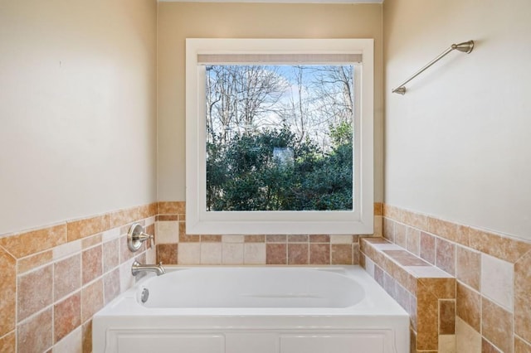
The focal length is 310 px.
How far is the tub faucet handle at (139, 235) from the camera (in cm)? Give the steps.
Endpoints: (136, 222), (136, 251)
Physical size ≈ 17.9 cm
Size in pixels = 251 - 222 = 29 px
Distance from the camera = focal length * physical size / size in pixels = 310 * 17.9 / 29 = 191.3 cm
